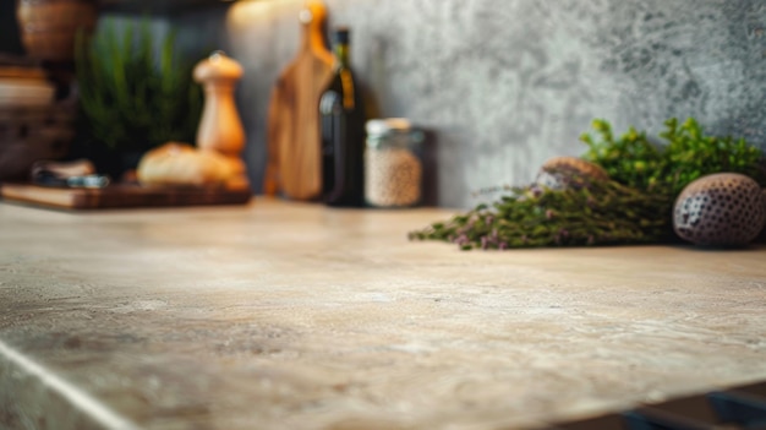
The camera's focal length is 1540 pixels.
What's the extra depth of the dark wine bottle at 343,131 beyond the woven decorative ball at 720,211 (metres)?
0.63 m
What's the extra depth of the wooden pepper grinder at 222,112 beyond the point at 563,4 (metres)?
0.59 m
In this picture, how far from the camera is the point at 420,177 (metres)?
2.45 m
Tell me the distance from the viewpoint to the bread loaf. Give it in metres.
2.55 m
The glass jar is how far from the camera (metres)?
2.41 m
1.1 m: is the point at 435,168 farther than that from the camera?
yes
